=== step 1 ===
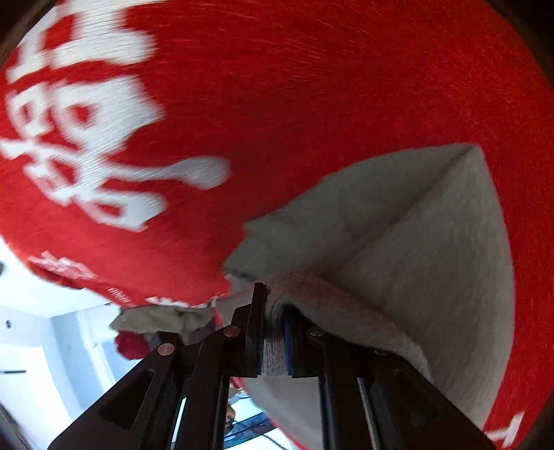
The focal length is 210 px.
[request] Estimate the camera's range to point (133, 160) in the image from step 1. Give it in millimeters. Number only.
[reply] 84
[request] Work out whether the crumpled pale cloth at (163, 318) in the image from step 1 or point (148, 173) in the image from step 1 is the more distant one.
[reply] crumpled pale cloth at (163, 318) in the image from step 1
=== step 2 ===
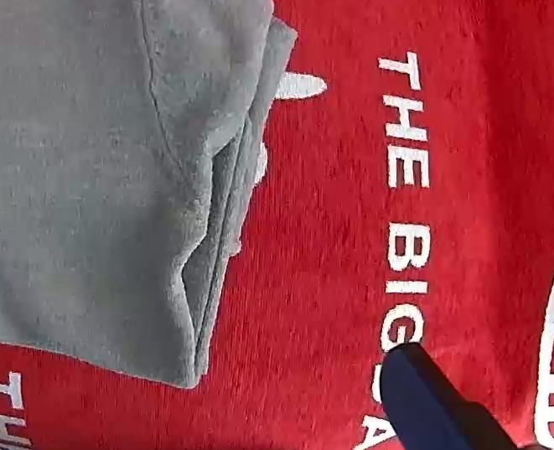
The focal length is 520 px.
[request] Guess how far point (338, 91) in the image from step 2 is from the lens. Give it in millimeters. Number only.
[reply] 346
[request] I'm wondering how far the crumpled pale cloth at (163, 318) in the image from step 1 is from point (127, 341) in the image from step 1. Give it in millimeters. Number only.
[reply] 337
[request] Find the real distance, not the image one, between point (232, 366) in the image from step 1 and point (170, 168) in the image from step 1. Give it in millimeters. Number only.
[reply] 95
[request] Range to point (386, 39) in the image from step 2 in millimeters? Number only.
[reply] 362
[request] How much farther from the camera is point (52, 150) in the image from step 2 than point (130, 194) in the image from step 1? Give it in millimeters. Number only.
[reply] 150
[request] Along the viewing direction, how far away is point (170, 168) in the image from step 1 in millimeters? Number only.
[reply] 97
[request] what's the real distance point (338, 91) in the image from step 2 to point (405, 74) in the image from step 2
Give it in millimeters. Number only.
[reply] 59
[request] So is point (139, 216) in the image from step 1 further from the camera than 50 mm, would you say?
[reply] Yes.
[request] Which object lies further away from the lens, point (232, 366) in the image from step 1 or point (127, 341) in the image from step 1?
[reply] point (127, 341) in the image from step 1
